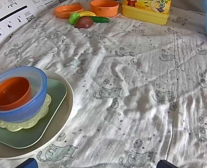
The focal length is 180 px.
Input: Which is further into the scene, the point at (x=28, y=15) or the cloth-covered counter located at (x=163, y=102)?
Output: point at (x=28, y=15)
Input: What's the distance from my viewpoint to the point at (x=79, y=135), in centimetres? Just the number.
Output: 25.1
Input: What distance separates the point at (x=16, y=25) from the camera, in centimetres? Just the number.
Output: 54.8
